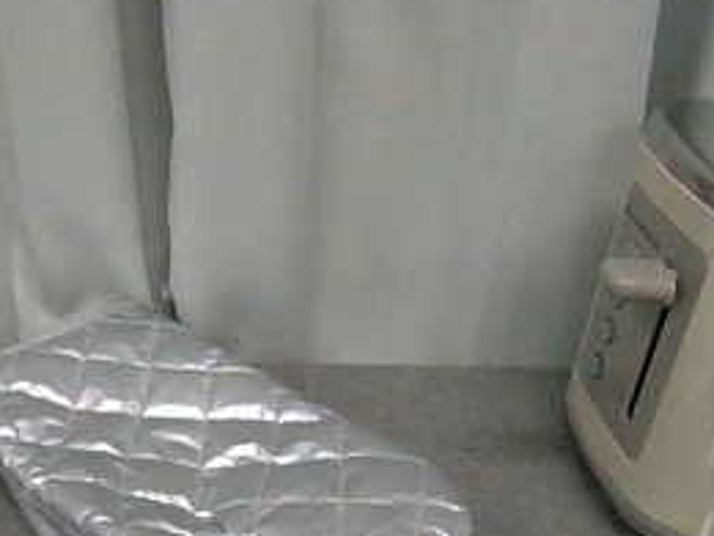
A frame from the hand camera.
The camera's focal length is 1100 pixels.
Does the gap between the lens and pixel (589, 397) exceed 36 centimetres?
yes
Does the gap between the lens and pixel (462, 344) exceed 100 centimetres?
no
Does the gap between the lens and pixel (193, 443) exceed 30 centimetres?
yes
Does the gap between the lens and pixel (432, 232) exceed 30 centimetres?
yes
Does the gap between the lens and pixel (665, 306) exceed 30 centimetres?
yes
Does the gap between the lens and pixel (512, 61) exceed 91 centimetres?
no
